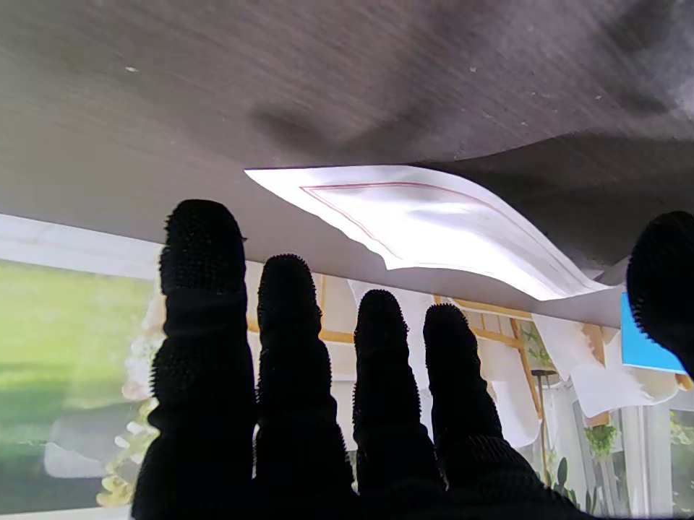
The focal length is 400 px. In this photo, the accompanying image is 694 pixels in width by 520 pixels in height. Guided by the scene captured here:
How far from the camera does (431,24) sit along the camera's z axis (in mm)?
67

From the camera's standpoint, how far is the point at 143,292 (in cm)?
36.7

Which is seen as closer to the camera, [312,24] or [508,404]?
[312,24]

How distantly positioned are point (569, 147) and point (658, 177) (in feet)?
0.109

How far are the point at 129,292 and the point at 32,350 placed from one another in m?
0.078

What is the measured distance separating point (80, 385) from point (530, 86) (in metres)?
0.376

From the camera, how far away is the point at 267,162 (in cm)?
13.8

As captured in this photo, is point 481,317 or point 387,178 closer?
point 387,178

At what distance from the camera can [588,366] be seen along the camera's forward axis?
31.85 inches

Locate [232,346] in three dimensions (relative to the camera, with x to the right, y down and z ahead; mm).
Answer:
(-26, 20, 93)

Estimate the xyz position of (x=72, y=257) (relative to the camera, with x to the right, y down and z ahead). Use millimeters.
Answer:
(-231, -2, 347)

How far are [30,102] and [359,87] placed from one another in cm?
9.7

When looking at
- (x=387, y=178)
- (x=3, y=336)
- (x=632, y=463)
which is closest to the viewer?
(x=387, y=178)

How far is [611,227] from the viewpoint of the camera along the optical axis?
0.156m

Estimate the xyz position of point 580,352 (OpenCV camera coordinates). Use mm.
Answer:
(491, 193, 800)

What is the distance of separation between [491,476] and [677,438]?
3.677ft

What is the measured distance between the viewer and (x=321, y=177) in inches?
5.55

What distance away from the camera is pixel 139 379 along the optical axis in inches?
13.65

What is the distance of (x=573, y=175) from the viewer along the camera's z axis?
0.376 ft

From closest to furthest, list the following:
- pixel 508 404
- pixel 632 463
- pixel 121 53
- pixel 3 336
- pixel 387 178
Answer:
pixel 121 53
pixel 387 178
pixel 3 336
pixel 508 404
pixel 632 463

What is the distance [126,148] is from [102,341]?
0.852ft

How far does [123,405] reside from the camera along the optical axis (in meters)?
0.336
